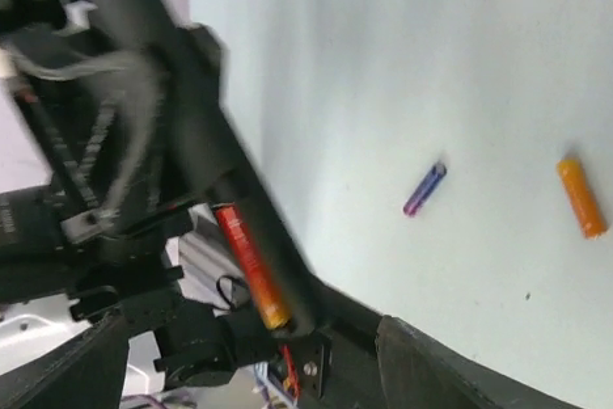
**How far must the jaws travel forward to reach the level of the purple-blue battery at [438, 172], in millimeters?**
187 mm forward.

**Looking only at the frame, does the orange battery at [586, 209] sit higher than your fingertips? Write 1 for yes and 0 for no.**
1.

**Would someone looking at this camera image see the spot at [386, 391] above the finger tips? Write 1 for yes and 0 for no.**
0.

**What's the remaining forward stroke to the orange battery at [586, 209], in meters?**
0.109 m from the fingertips.

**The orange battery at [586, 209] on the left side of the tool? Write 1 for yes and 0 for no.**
0

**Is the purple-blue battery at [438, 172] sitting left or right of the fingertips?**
I'm going with right.

